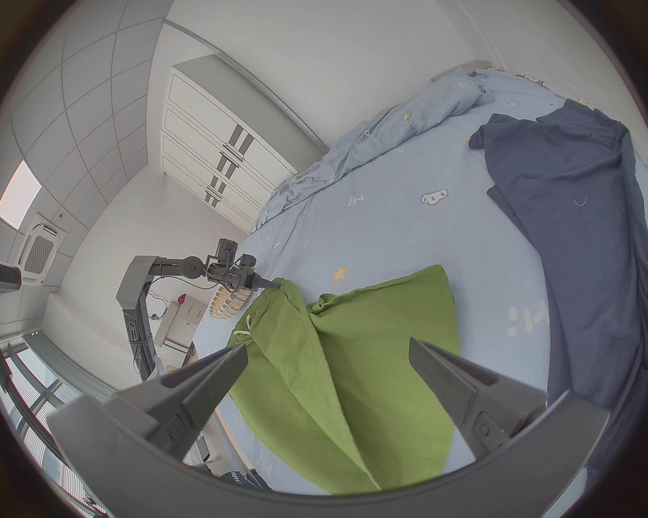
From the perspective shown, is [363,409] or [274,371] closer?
[363,409]

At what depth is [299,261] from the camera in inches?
19.62

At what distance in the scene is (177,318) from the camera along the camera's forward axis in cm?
247.6

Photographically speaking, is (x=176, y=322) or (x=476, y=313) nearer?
(x=476, y=313)

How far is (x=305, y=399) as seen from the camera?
0.671ft

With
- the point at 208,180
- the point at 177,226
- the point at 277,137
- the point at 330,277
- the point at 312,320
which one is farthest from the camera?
the point at 177,226

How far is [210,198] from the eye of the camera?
2.031m

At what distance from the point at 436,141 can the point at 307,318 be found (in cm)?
53.6

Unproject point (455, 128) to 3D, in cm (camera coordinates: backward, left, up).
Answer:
(-32.8, -35.9, 35.1)

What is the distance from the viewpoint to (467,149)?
27.0 centimetres

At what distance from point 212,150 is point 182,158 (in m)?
0.588

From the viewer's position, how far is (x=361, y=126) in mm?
696

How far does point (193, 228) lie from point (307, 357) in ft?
10.128

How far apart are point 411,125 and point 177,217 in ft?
10.692

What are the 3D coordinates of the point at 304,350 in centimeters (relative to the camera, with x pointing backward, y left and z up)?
(-25.0, 2.8, -14.1)

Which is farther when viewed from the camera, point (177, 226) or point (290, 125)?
point (177, 226)

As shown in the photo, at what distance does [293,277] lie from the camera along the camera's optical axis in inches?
18.63

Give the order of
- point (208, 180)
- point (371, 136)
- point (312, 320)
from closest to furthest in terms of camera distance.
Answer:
point (312, 320)
point (371, 136)
point (208, 180)

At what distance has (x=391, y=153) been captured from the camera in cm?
49.8

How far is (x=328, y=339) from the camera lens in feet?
0.850

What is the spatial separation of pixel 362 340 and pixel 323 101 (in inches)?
70.53

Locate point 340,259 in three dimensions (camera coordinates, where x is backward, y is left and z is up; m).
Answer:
(-0.376, -0.038, 0.001)

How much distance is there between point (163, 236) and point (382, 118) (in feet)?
11.070
